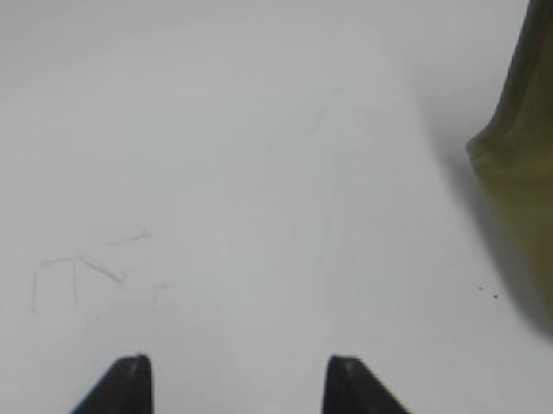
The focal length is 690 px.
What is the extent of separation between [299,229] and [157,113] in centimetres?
11.3

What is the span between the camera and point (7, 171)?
356 millimetres

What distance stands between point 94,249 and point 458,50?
10.03 inches

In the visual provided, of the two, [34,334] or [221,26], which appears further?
[221,26]

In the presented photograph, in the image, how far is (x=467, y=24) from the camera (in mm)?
456

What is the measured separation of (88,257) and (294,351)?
10.7 centimetres

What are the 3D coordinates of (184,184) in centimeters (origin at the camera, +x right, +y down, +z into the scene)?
(-4.7, -1.2, 35.5)

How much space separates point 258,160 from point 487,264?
124 mm

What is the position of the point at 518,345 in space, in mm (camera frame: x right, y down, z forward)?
(102, 59, 305)

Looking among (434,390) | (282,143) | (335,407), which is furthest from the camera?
(282,143)

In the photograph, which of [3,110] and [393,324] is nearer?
[393,324]

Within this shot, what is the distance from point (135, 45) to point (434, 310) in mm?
246

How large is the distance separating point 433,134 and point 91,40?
8.58 inches

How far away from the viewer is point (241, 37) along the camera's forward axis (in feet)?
1.441

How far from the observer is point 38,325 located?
0.296 metres

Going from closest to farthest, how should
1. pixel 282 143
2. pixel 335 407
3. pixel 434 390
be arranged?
pixel 335 407
pixel 434 390
pixel 282 143

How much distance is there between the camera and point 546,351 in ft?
0.997

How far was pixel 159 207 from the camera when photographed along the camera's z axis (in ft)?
1.129

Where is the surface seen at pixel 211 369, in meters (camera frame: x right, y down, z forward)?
(-0.027, 0.068, 0.288)

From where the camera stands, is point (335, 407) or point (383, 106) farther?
point (383, 106)

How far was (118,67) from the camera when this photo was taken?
41.8cm

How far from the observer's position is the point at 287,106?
39.7cm

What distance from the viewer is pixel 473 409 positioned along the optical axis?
0.284 m
